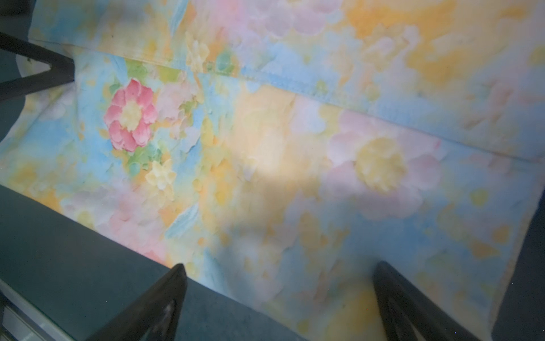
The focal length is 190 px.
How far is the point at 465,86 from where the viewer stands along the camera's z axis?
0.278 feet

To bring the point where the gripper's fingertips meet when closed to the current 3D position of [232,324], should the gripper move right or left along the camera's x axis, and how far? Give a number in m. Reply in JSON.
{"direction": "left", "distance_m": 0.027}

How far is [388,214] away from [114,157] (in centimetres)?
19.2

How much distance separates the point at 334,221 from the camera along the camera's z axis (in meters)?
0.10

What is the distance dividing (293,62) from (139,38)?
0.12 meters

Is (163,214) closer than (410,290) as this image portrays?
No

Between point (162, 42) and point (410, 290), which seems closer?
point (410, 290)

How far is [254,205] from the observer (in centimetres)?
11.4

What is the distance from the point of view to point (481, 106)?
0.08m

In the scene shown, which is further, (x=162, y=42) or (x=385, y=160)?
(x=162, y=42)

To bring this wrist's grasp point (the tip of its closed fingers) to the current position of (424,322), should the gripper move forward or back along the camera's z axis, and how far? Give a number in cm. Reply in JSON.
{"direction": "back", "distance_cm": 3.1}

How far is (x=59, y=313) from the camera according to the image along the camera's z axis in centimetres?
17.3

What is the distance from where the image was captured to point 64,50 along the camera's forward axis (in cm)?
15.6

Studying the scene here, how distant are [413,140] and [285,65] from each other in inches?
2.92

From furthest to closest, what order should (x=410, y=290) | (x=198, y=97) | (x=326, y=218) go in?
(x=198, y=97), (x=326, y=218), (x=410, y=290)

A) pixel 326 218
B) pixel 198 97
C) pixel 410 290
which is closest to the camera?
pixel 410 290

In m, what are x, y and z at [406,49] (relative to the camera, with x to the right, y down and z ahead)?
(0.063, -0.053, 0.090)

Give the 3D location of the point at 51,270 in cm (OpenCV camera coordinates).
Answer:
(-20.6, 8.7, 17.6)

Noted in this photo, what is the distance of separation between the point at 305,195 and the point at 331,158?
24 mm

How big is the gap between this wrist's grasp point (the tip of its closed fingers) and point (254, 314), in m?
0.04

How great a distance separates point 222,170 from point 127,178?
0.272ft

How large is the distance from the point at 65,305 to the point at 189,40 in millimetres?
238

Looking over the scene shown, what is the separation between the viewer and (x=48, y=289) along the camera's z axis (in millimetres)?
178

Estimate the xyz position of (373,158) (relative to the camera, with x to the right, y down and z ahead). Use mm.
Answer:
(50, -4, 95)

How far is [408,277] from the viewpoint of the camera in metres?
0.09

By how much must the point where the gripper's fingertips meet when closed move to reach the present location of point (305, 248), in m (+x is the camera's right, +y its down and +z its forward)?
(0.017, -0.009, 0.012)

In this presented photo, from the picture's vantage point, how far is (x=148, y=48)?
137 millimetres
